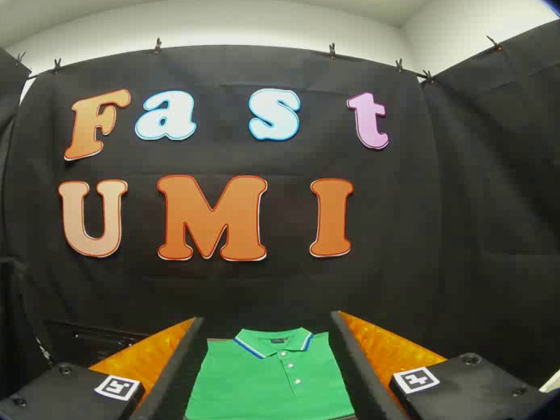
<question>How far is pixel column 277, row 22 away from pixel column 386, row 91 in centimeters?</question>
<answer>75.2</answer>
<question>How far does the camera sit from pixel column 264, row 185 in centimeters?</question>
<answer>87.9</answer>
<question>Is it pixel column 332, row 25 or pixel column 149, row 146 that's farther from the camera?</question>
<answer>pixel column 332, row 25</answer>
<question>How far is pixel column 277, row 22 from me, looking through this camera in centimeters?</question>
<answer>107.3</answer>
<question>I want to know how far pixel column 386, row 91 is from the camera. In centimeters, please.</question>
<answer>106.1</answer>
